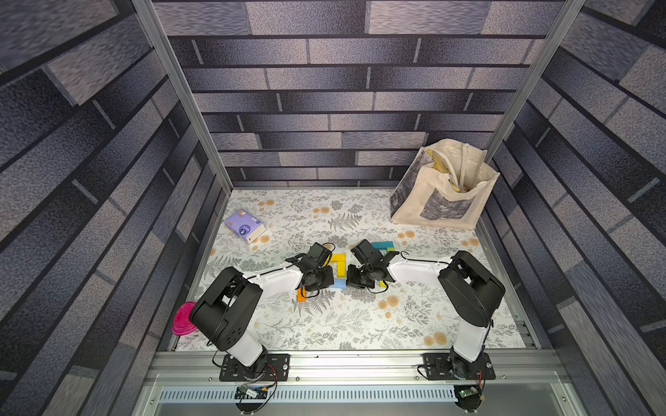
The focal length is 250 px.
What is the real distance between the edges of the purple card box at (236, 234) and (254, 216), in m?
0.100
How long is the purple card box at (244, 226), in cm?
14.9
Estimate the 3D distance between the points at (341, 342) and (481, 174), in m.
0.774
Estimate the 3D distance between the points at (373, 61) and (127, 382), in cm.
119.0
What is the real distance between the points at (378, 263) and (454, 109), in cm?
69.2
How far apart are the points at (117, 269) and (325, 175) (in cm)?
83.6
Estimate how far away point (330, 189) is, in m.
1.259
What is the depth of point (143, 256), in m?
0.722
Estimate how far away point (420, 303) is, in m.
0.879
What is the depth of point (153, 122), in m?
0.761
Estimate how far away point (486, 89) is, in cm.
91.7
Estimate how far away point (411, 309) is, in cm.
86.8
